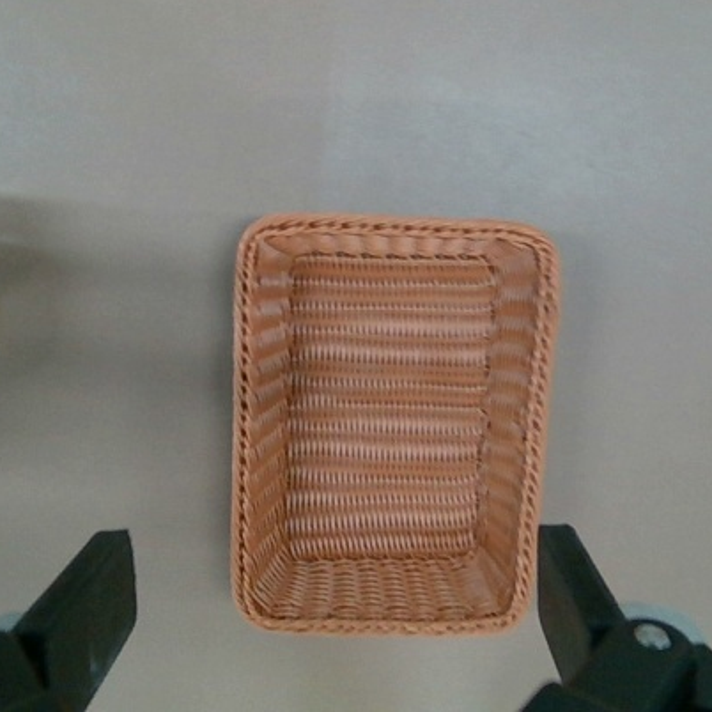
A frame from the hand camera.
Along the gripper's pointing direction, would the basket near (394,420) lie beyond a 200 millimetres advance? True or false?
True.
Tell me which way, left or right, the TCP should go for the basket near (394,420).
Right, judging by the image.
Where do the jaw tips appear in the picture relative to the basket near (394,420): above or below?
In the picture, the jaw tips are below the basket near (394,420).
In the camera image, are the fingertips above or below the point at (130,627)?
The fingertips appear above the point at (130,627) in the camera image.
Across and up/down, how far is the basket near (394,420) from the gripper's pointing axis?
Move the gripper 26 millimetres right and 103 millimetres down.
